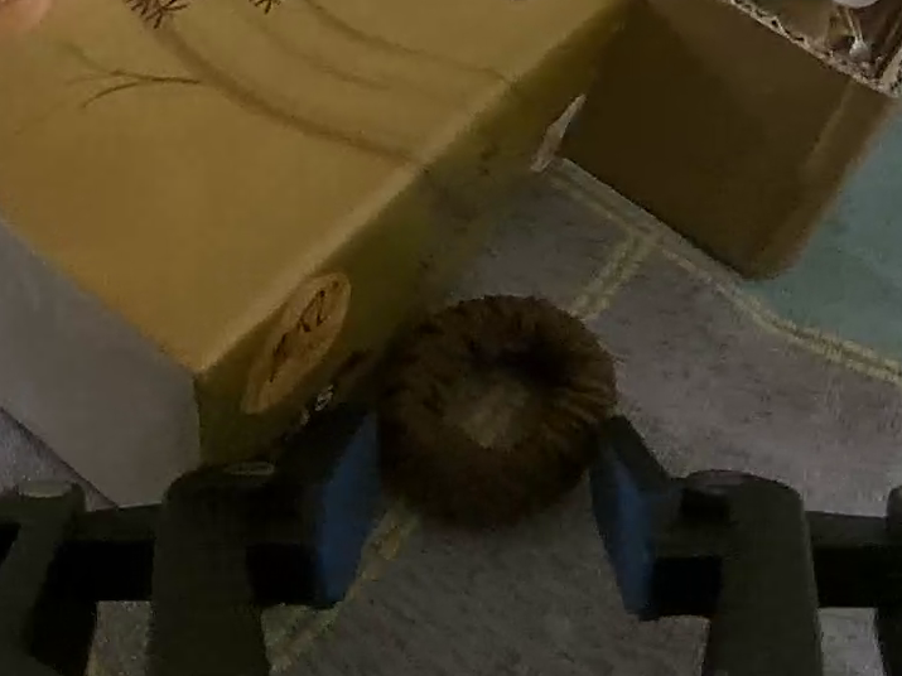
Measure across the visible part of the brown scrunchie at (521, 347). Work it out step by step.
Real size: about 3.8 cm
Edge pixels: (473, 298), (522, 519)
Size in pixels = sqrt((522 - 473)^2 + (519 - 298)^2) = 226 px
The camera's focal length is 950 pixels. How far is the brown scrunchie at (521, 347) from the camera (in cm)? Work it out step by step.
Depth = focal length * real size / size in pixels = 950 * 3.8 / 226 = 16.0 cm
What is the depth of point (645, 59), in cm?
20.3
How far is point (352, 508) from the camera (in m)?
0.11
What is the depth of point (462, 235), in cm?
17.6
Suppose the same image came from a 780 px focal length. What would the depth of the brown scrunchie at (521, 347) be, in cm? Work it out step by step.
Depth = focal length * real size / size in pixels = 780 * 3.8 / 226 = 13.1 cm
